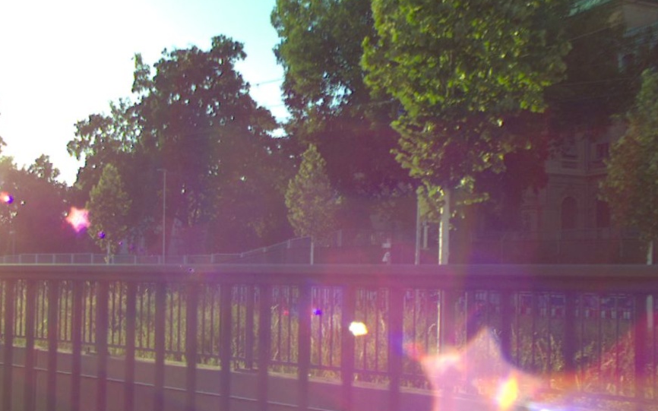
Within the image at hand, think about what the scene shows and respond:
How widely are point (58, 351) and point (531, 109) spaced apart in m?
6.57

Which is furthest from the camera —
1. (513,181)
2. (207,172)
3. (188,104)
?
(188,104)

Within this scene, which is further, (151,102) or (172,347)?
(151,102)

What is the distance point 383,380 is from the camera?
9087mm

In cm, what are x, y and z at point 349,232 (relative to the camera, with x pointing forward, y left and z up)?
(4930, -113, -164)

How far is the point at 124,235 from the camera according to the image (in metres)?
32.3

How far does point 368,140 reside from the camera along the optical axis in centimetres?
4093

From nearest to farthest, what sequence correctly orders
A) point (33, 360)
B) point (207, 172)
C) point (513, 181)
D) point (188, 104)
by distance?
1. point (33, 360)
2. point (513, 181)
3. point (207, 172)
4. point (188, 104)

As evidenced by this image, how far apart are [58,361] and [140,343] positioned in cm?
162

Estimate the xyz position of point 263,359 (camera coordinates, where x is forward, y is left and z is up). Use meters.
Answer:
(8.45, 0.73, -1.67)

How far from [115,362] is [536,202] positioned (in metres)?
57.5

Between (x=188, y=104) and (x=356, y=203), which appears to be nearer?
(x=356, y=203)

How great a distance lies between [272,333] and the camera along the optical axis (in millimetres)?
12183

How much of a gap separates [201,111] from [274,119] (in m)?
14.8

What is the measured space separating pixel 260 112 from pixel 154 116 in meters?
9.95

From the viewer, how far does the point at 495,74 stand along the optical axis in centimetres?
1032

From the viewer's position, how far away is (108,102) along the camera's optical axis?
235ft

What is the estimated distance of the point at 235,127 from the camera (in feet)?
212

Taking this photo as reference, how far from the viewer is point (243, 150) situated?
196 feet

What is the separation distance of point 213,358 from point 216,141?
182 ft

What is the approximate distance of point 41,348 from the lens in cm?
1029

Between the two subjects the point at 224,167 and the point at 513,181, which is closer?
the point at 513,181

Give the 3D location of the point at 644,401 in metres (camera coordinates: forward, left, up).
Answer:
(8.32, -3.05, -1.91)
